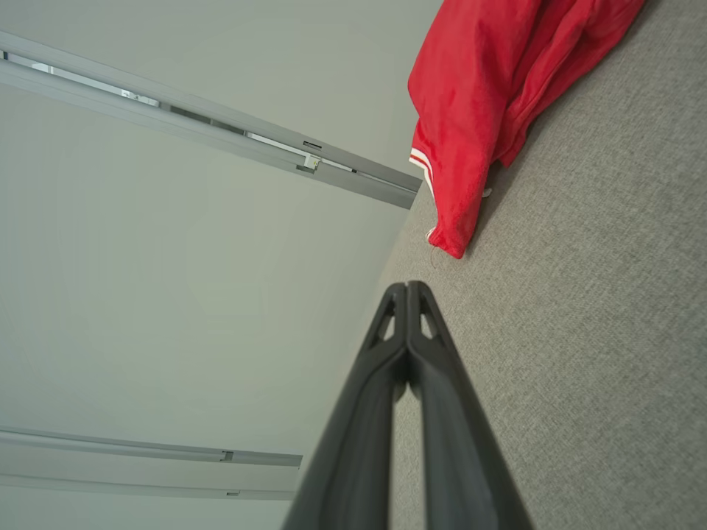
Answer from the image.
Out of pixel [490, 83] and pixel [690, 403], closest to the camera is pixel [690, 403].
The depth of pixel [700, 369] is 106 mm.
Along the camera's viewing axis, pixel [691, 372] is 109 mm out.
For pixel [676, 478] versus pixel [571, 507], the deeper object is pixel [571, 507].
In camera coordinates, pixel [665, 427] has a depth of 113 mm.
